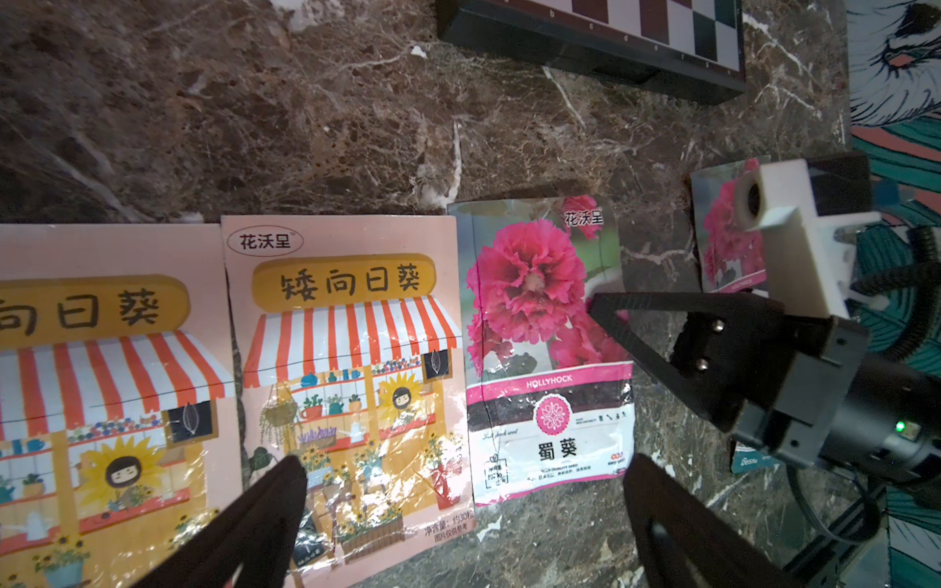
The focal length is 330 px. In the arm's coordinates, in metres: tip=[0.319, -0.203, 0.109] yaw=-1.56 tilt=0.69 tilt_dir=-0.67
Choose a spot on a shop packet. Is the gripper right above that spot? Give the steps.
Shop packet: at (352, 381)
Spot straight below the gripper: (385, 396)
Gap right in the picture: about -0.017 m
Gap up in the picture: about 0.008 m
Picture right, in the arm's axes = (cos(yaw), sin(yaw)) = (cos(-1.56), sin(-1.56)) = (0.011, -1.000)
Picture up, in the arm's axes = (-sin(yaw), cos(yaw)) = (1.000, 0.011)
Move = gap right * picture right + gap up * picture up = -0.017 * (0.011, -1.000) + 0.008 * (1.000, 0.011) = (0.008, 0.017) m
Goal = tip + move = (0.319, -0.203) + (0.008, 0.017) = (0.327, -0.186) m
Distance to move = sqrt(0.008^2 + 0.017^2) = 0.019 m
Lined up (within 0.02 m)? 0.019 < 0.02, so yes
